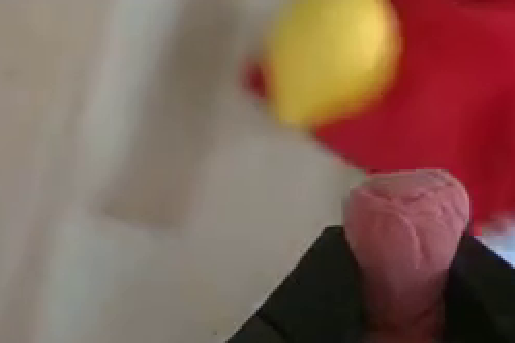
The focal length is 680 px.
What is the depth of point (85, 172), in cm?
22.4
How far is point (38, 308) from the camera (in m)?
0.212
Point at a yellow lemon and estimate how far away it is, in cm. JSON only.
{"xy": [334, 42], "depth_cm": 22.6}
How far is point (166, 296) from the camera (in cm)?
22.7
